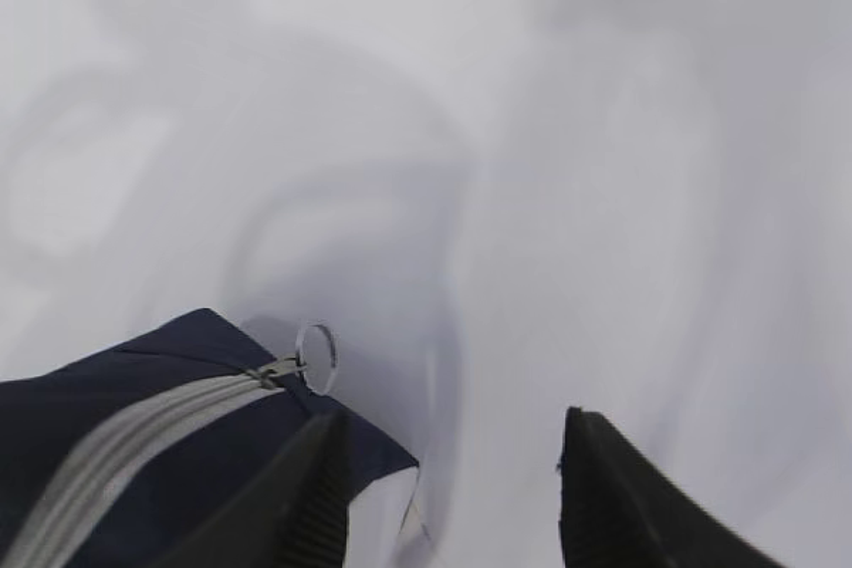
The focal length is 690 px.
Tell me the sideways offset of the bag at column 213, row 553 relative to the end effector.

Left 1.1 inches.

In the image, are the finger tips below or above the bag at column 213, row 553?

Above.

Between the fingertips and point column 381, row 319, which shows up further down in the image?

The fingertips.

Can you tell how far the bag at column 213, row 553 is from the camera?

Roughly 3.0 inches.

